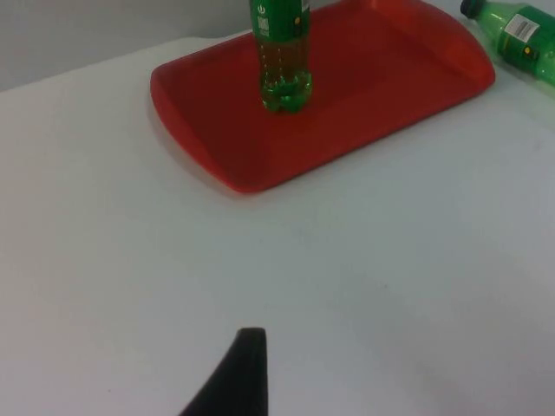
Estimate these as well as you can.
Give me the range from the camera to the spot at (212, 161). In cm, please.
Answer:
53.9
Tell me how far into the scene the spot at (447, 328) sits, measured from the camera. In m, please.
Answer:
0.435
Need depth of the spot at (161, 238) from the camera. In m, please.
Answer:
0.511
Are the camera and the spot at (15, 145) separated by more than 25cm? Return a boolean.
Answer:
true
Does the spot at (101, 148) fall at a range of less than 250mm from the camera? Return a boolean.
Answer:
false
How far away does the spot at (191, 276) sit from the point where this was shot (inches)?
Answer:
19.0
